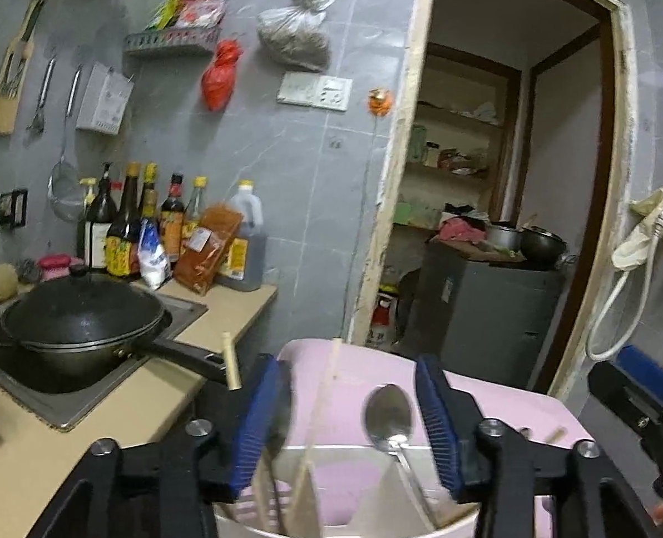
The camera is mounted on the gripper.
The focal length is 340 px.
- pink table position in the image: (508, 400)
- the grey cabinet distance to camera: 120.9 centimeters
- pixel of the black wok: (85, 322)
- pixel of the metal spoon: (390, 420)
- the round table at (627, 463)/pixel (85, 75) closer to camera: not in frame
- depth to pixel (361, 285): 86.2 centimeters
